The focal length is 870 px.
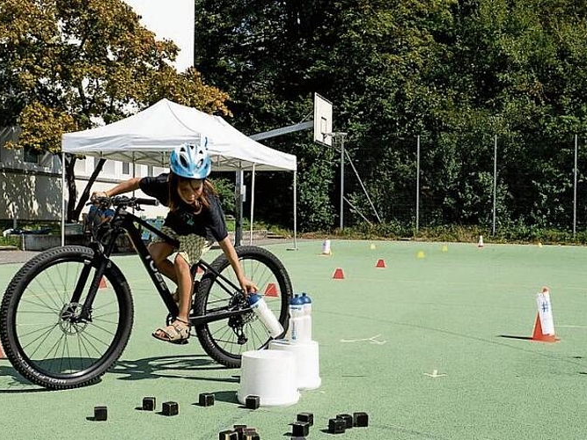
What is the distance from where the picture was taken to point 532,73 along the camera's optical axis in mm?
34314

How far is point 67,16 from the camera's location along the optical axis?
68.2ft

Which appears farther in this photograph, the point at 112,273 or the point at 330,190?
the point at 330,190

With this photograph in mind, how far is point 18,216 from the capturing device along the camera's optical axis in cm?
2305

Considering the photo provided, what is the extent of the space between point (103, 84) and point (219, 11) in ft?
61.5

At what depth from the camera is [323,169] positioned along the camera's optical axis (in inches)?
1224

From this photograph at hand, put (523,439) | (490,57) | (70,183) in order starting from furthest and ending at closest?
(490,57)
(70,183)
(523,439)

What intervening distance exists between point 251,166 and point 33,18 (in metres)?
6.27

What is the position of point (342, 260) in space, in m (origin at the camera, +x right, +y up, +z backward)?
(0.99, -0.80, -17.40)

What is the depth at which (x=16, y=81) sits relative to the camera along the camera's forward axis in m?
20.1

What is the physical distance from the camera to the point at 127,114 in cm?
2172

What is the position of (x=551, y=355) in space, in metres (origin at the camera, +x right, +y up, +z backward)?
(1.83, -0.96, -6.16)

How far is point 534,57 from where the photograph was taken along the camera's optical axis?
34.3m

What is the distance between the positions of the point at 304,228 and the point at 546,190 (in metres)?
8.40

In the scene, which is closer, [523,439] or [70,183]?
[523,439]

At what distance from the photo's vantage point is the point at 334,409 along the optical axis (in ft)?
14.6

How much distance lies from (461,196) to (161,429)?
25702 mm

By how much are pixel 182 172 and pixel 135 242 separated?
1.77ft

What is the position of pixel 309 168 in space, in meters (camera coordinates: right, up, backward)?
(0.57, 1.86, -31.54)

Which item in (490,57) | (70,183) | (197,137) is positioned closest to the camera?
(197,137)

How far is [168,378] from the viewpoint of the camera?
5208 mm

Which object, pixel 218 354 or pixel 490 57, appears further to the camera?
pixel 490 57

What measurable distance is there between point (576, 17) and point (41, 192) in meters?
26.6
